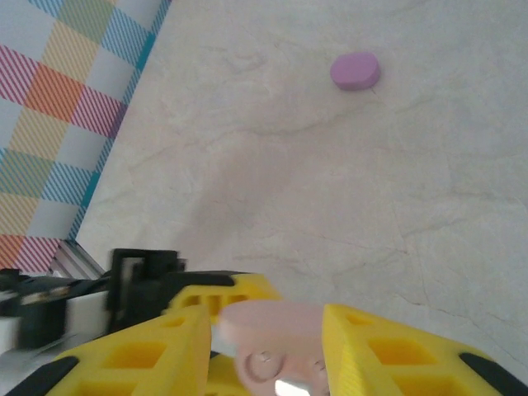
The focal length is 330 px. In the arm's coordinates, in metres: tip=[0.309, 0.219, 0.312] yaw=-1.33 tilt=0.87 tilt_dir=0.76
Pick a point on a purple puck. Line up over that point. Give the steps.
Purple puck: at (355, 72)
Spot straight below the gripper: (408, 295)
Gap right in the image ≈ -0.026 m
Gap up in the image ≈ 0.265 m
Image right, in the arm's axes = (cos(yaw), sin(yaw)) = (cos(-1.33), sin(-1.33)) = (0.238, -0.971)
Image up, in the arm's axes = (-sin(yaw), cos(yaw)) = (0.971, 0.238)
Move = gap right × image right + gap up × image up = -0.026 × (0.238, -0.971) + 0.265 × (0.971, 0.238) = (0.251, 0.088) m
Goal = tip + move = (0.309, 0.219) + (0.251, 0.088) = (0.560, 0.307) m
Length of the move = √(0.251² + 0.088²) = 0.266 m
Lined up before the move (within 0.02 m)? 0.266 ≥ 0.02, so no
